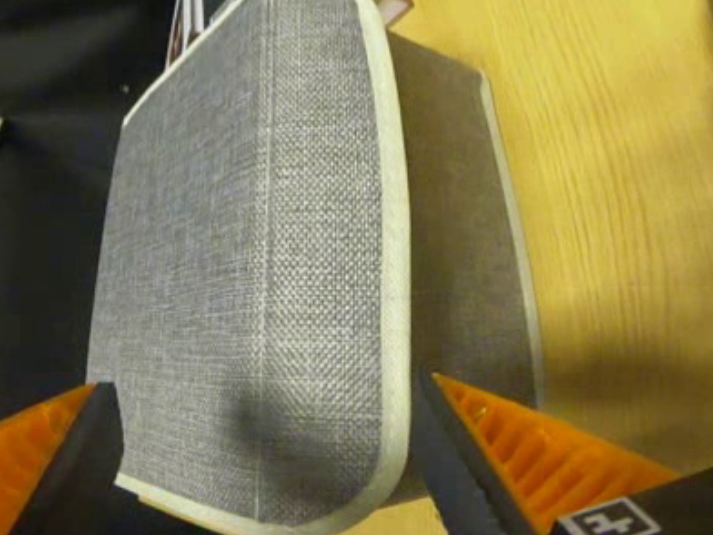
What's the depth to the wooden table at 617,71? 30.8 centimetres from the camera.
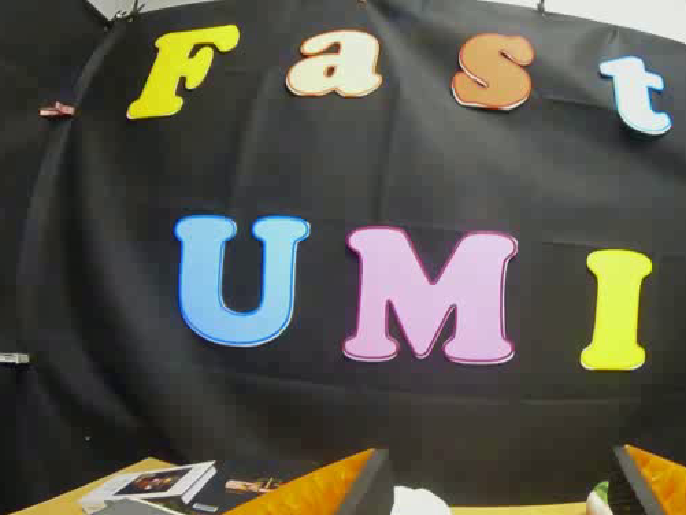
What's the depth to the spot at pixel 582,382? 85.9 centimetres from the camera.
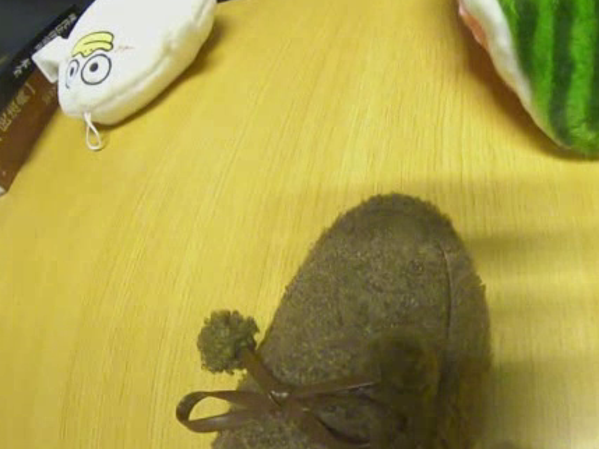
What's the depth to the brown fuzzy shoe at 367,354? 12.8 centimetres from the camera.
